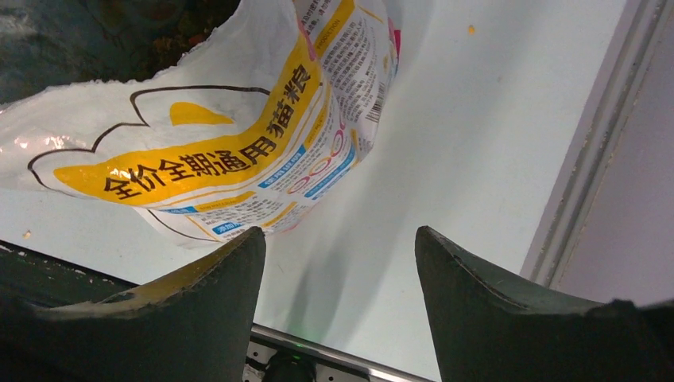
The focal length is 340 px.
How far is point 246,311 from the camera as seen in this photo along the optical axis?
0.120m

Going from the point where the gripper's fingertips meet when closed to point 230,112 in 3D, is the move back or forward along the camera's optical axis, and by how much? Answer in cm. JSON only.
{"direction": "back", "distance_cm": 2.2}

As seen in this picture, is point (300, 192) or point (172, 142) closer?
point (172, 142)

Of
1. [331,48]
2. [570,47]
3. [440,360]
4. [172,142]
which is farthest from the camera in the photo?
[570,47]

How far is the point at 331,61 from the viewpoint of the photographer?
0.742 feet

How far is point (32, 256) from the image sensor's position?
0.437m

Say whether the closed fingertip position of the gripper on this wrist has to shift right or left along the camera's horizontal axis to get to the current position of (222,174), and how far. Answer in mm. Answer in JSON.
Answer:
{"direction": "left", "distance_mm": 58}

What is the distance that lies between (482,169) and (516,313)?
14.78 inches

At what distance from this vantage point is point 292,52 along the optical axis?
138 mm

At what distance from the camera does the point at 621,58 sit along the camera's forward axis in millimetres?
395

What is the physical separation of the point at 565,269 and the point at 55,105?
52.6cm

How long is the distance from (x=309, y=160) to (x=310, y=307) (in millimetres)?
284

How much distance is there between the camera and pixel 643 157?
0.386 m

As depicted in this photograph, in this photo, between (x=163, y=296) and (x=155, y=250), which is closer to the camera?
(x=163, y=296)

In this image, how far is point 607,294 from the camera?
37.3 cm

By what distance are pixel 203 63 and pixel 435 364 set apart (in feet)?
1.485

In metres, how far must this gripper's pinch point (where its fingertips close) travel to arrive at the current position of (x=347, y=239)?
0.276

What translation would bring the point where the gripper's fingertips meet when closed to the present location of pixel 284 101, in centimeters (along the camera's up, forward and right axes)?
(5.8, 0.3, -2.4)

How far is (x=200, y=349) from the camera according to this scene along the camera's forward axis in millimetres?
83

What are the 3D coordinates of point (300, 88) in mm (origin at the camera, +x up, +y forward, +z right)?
(48, 158, -18)

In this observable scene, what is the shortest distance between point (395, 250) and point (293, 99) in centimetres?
30.1

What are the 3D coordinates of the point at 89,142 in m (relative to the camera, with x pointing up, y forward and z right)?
(0.022, 0.153, -0.113)

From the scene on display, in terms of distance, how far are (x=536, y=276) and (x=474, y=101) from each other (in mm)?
233

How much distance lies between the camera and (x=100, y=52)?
243mm

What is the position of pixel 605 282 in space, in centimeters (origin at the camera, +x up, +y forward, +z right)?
(-10.3, 38.5, 30.2)

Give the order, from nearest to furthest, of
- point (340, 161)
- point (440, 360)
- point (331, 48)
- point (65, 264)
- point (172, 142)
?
point (440, 360) < point (172, 142) < point (331, 48) < point (340, 161) < point (65, 264)

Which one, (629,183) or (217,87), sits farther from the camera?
(629,183)
